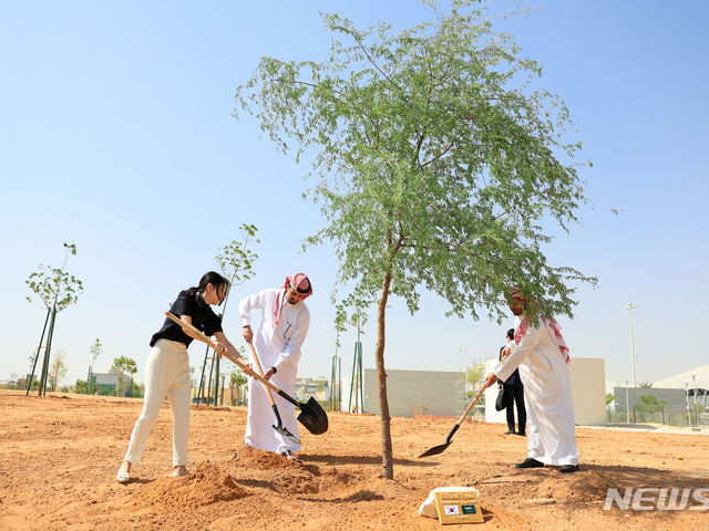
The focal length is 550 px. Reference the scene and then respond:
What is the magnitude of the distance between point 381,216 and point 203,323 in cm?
199

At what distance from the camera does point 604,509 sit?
4.19 metres

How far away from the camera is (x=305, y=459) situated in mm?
6744

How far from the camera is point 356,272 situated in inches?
222

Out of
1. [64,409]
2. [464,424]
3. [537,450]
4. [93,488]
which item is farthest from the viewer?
[464,424]

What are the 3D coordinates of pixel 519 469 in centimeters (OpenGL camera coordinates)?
(169, -210, -565)

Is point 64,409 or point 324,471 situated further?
point 64,409

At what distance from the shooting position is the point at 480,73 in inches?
211

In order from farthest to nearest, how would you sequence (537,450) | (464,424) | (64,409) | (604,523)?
(464,424), (64,409), (537,450), (604,523)

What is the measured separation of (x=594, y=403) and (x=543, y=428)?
743 inches

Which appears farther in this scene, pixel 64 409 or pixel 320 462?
pixel 64 409

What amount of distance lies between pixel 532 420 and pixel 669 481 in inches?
52.4

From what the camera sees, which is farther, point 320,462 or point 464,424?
point 464,424

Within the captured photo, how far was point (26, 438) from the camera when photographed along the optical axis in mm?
7806

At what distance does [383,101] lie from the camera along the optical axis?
517 cm

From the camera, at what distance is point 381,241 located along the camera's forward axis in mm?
5120

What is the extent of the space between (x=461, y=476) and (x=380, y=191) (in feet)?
9.66

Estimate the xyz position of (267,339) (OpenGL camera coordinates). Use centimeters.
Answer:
(-103, -88, -664)

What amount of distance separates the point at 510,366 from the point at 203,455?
3816 millimetres

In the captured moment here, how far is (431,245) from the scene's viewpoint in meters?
4.75

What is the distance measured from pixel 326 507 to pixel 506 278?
2426 mm

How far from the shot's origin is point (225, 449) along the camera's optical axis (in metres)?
7.29

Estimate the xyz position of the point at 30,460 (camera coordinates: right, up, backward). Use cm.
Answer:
(-353, -213, -615)
